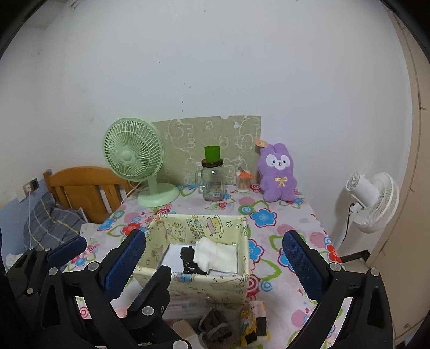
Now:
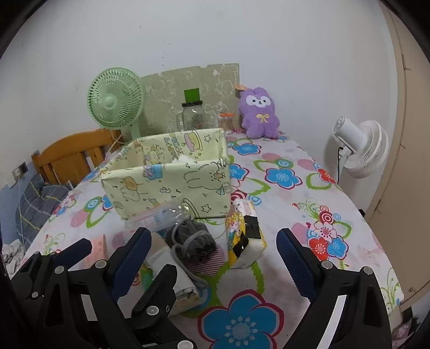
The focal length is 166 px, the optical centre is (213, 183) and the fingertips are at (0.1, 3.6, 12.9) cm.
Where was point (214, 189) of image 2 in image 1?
[235, 291]
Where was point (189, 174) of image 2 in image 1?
[215, 284]
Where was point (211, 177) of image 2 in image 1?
[233, 286]
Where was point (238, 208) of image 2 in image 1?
[252, 309]
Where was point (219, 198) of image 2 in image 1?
[238, 295]
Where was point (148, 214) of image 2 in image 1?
[176, 303]
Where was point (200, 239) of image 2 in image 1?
[221, 331]
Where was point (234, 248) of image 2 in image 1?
[245, 336]
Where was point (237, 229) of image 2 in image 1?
[250, 324]
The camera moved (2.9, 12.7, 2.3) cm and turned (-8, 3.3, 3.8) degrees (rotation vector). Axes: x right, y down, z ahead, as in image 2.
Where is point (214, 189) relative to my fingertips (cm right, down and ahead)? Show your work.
Match in image 1: (235, 291)
Lens distortion: too large to triangulate
Estimated depth ≈ 21.9 cm
Right of the camera = (x − centre x) × depth / focal length = (214 − 213) × 21.9 / 166 = 0.1 cm
Down from the camera = (y − centre y) × depth / focal length = (189 − 183) × 21.9 / 166 = 0.8 cm
Offset = (right, down, depth) − fingertips = (0.1, 0.8, 21.9) − (0.1, 3.6, 12.9) = (0.0, -2.8, 9.0) cm
Between the fingers? no
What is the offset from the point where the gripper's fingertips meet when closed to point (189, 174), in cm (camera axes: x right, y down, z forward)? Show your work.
Match in image 1: (215, 284)
Lens distortion: too large to triangulate
Estimated depth ≈ 20.3 cm
Right of the camera = (x − centre x) × depth / focal length = (189 − 213) × 20.3 / 166 = -2.9 cm
Down from the camera = (y − centre y) × depth / focal length = (174 − 183) × 20.3 / 166 = -1.1 cm
Offset = (right, down, depth) − fingertips = (-2.9, -1.1, 20.3) − (0.1, 3.6, 12.9) = (-3.0, -4.7, 7.4) cm
Between the fingers? no
